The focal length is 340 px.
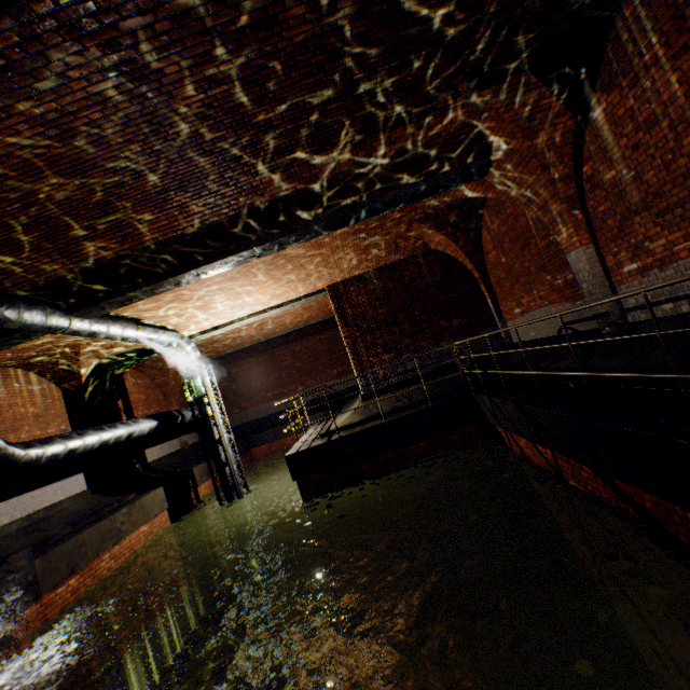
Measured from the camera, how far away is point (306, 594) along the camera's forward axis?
11492 mm

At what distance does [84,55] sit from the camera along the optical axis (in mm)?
2812

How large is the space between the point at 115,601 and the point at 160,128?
10.1 meters

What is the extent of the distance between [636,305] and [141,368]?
16942mm

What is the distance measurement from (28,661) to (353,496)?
21.9ft

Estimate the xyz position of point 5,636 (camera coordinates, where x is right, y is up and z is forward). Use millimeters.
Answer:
(-5874, -5052, 5977)

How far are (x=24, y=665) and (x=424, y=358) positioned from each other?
10951 millimetres

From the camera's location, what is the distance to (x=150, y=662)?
28.0 ft

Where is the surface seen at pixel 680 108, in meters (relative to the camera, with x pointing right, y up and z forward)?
(4.05, 2.85, 4.16)

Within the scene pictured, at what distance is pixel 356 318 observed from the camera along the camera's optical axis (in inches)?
446

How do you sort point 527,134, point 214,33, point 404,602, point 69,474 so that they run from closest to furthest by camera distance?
point 214,33 → point 527,134 → point 404,602 → point 69,474

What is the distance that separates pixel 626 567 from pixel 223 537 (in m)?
13.1

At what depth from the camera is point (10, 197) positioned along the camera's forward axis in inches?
164

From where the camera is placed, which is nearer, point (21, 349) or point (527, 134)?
point (527, 134)

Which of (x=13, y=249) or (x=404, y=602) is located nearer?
(x=13, y=249)

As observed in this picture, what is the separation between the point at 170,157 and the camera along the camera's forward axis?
4.41m

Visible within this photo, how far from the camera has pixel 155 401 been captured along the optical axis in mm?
15930

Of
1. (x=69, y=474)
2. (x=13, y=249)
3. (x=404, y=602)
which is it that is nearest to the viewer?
(x=13, y=249)

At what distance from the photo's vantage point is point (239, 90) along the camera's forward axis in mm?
3779

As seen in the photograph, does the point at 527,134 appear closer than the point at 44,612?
Yes

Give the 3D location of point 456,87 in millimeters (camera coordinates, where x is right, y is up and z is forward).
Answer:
(1577, 3633, 4875)

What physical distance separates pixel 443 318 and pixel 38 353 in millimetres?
11832

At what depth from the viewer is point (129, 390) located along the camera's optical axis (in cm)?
1448
